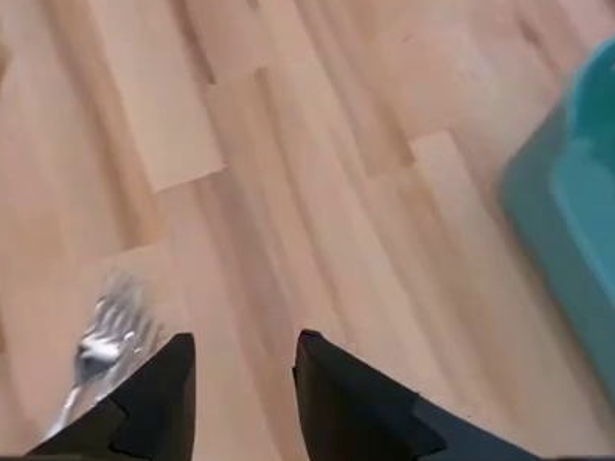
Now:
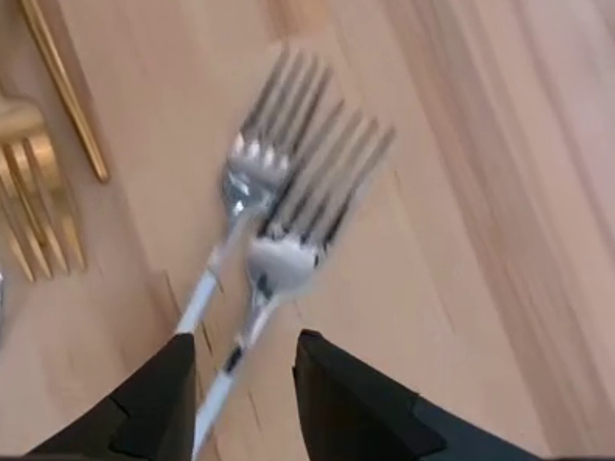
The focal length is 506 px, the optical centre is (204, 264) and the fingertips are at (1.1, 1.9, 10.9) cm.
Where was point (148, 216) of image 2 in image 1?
[25, 377]
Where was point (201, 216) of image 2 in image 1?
[60, 377]
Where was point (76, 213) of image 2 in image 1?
out of view
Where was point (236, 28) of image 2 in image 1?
[98, 243]
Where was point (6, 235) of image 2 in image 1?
out of view
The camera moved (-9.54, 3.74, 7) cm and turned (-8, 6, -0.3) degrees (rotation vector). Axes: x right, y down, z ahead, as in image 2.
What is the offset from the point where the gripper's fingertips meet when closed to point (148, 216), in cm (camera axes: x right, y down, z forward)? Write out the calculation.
In image 1: (25, 377)
Lens distortion: small
Corrected for the turn = (25, 377) rotated by (8, -6, 0.3) degrees = (-33, 307)
Parallax in x = -33 - 148 = -181 px
Pixels from centre = -33 - 204 = -237 px
Depth = (focal length * move right - pixels from centre * move ahead) / parallax = (506 * (-9.54) - (-237) * 7) / (-181) = (-4827.24 - (-1659)) / (-181) = -3168.24 / (-181) = 17.5 cm
Right of the camera = (x - centre x) * depth / focal length = (148 - 204) * 17.5 / 506 = -1.9 cm
Down from the camera = (y - centre y) * depth / focal length = (216 - 264) * 17.5 / 506 = -1.7 cm
Offset = (right, down, depth) - fingertips = (-1.9, -1.7, 17.5) - (1.1, 1.9, 10.9) = (-3.0, -3.6, 6.6) cm
Would the fingertips close on that exact spot? no
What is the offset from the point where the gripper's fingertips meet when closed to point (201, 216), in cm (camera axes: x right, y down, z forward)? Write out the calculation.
In image 1: (60, 377)
Lens distortion: small
Corrected for the turn = (60, 377) rotated by (8, -6, 0.3) degrees = (4, 306)
Parallax in x = 4 - 201 = -197 px
Pixels from centre = 4 - 204 = -200 px
Depth = (focal length * move right - pixels from centre * move ahead) / parallax = (506 * (-9.54) - (-200) * 7) / (-197) = (-4827.24 - (-1400)) / (-197) = -3427.24 / (-197) = 17.4 cm
Right of the camera = (x - centre x) * depth / focal length = (201 - 204) * 17.4 / 506 = -0.1 cm
Down from the camera = (y - centre y) * depth / focal length = (216 - 264) * 17.4 / 506 = -1.7 cm
Offset = (right, down, depth) - fingertips = (-0.1, -1.7, 17.4) - (1.1, 1.9, 10.9) = (-1.2, -3.6, 6.5) cm
Would the fingertips close on that exact spot? no
